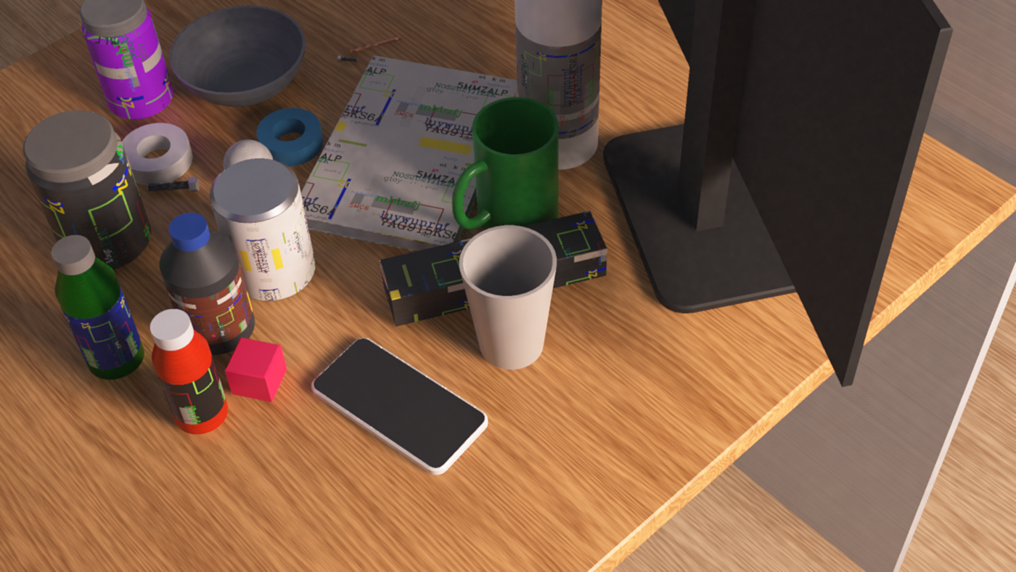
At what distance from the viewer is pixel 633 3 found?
56.59 inches

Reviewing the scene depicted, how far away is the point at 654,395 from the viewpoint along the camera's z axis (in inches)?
43.88

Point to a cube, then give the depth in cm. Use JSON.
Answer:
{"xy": [255, 369], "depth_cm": 109.9}

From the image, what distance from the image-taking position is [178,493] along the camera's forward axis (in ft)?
3.503

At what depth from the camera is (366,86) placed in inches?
52.90

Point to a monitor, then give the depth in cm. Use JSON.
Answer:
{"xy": [797, 152], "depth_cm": 99.8}

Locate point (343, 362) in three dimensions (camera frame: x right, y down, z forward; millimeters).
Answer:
(-137, 64, 1135)

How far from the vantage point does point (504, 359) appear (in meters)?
1.123

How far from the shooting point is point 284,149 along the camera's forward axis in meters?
1.285

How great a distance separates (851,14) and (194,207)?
0.661 m

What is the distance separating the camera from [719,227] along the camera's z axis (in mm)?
1218

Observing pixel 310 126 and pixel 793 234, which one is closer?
pixel 793 234

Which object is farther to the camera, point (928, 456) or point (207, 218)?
point (928, 456)

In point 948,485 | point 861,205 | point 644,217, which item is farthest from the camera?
point 948,485

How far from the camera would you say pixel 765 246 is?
120.2cm

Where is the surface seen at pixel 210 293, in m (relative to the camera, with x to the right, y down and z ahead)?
(-0.240, 0.006, 1.095)

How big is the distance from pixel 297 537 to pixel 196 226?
0.258 metres

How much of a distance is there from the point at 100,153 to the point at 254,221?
5.74 inches

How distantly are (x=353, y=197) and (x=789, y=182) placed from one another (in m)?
0.417
